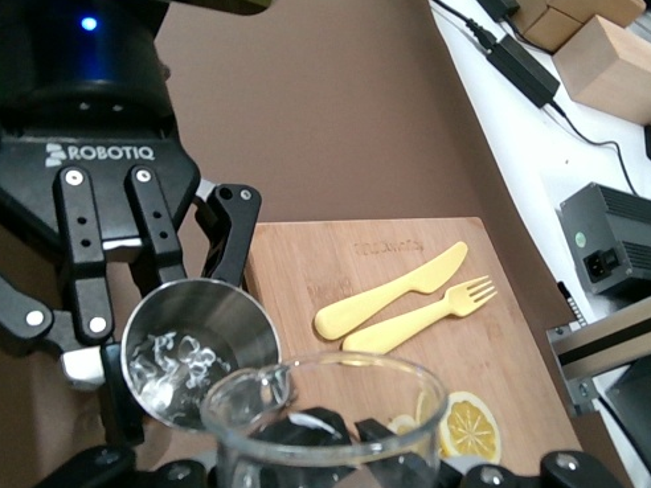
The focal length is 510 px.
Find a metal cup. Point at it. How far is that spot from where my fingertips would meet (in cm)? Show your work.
Where the fingertips would meet: at (350, 428), depth ≈ 16.4 cm
Metal cup: at (193, 331), depth ≈ 20.6 cm
Ahead = object depth - fingertip depth = 20.6 - 16.4 = 4.2 cm
Right of the fingertips ≈ -6.6 cm
Down from the fingertips ≈ -2.4 cm
Distance = √(ahead² + right² + down²) = √(4.2² + (-6.6)² + (-2.4)²) = 8.2 cm
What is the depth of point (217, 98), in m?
0.42
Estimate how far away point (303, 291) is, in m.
0.35
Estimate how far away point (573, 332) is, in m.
0.46
